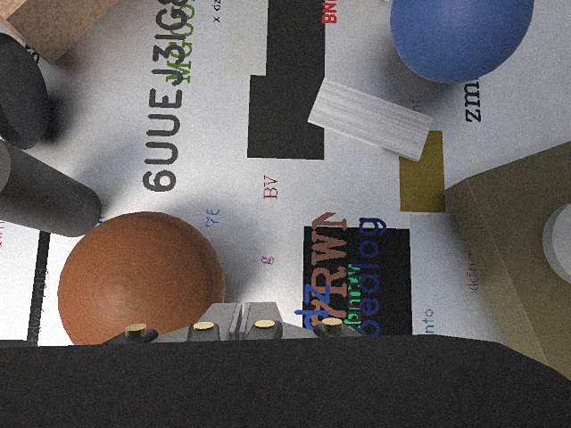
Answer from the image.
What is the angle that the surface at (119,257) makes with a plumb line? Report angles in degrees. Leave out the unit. 67
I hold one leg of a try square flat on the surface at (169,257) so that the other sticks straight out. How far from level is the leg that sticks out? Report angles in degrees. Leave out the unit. 54
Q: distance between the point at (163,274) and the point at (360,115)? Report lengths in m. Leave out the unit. 0.136
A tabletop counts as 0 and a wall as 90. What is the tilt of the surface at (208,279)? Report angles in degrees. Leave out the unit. 63
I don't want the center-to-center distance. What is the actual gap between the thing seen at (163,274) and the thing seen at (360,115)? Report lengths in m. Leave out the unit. 0.086
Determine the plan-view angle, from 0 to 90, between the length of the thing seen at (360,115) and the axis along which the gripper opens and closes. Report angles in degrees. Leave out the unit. 22
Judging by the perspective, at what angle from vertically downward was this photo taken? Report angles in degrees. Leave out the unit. 10
